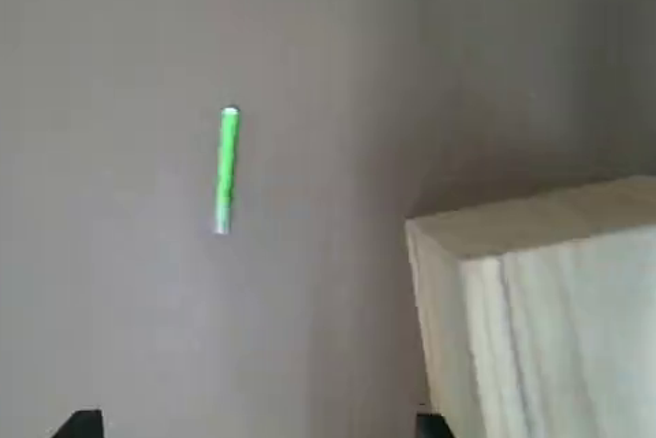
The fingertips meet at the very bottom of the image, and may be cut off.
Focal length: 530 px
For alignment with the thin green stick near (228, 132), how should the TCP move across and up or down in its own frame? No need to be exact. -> You'd move 6 centimetres left and 12 centimetres up.
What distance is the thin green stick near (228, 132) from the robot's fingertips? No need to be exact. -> My estimate: 44 centimetres.
